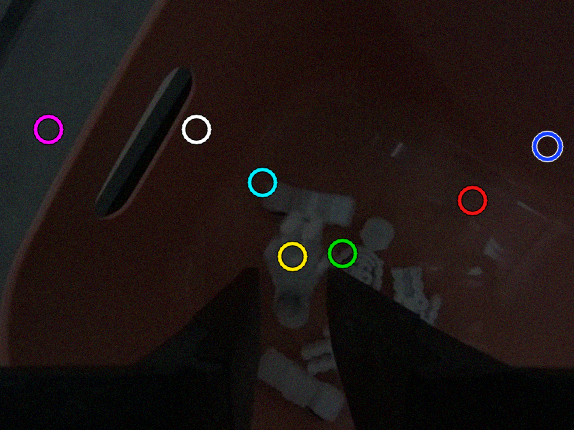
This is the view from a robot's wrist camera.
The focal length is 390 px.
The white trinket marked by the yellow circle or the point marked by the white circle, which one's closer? The point marked by the white circle.
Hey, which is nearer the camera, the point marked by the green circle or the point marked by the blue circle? The point marked by the blue circle.
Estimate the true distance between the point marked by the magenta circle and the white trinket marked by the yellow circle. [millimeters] Around 1133 mm.
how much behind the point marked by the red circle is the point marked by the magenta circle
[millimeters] Around 884 mm.
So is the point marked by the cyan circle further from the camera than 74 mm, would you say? Yes.
